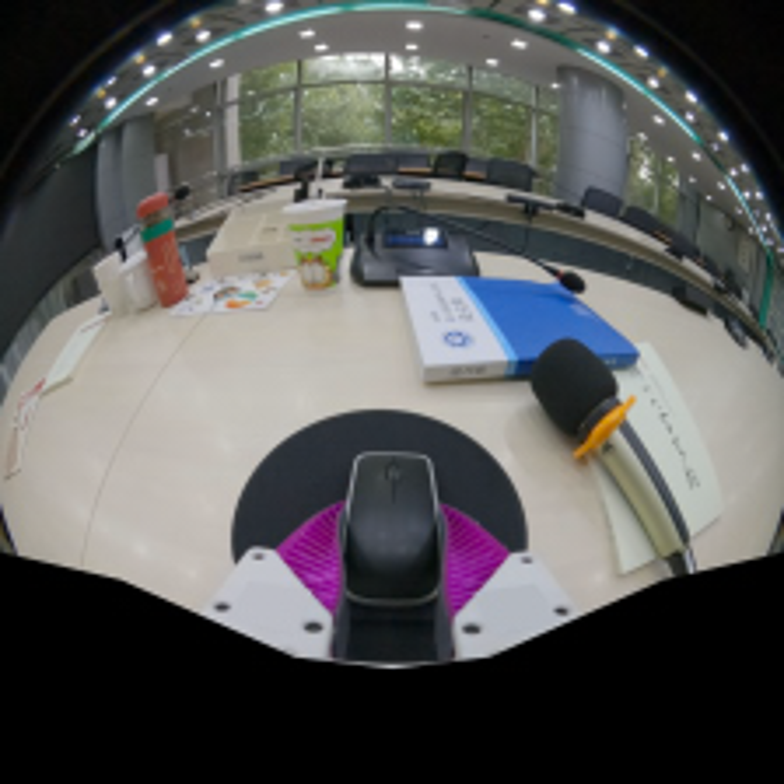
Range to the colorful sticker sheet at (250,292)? The colorful sticker sheet at (250,292) lies at roughly 45.4 centimeters from the camera.
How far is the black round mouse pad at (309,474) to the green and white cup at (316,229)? Measured in 3D, the distance from the black round mouse pad at (309,474) to the green and white cup at (316,229) is 31.3 centimeters.
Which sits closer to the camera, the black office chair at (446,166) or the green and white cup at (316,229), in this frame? In the depth comparison of the black office chair at (446,166) and the green and white cup at (316,229), the closer one is the green and white cup.
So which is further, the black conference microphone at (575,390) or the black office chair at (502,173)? From the camera's viewpoint, the farther of the black conference microphone at (575,390) and the black office chair at (502,173) is the black office chair.
